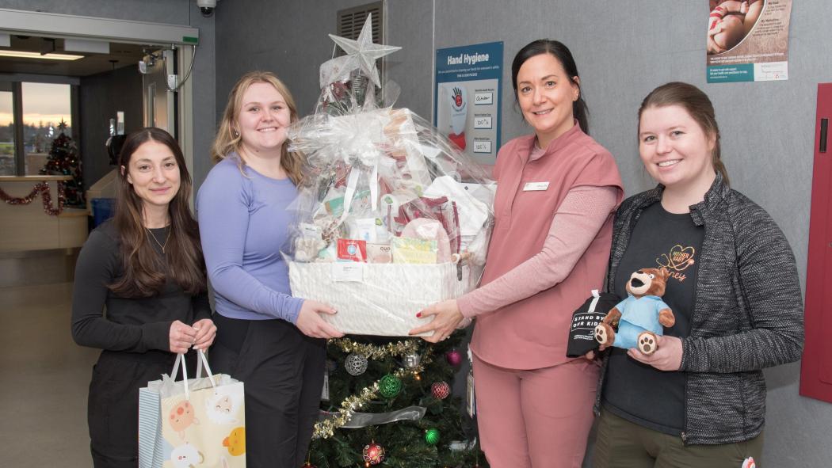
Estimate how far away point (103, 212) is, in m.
7.891
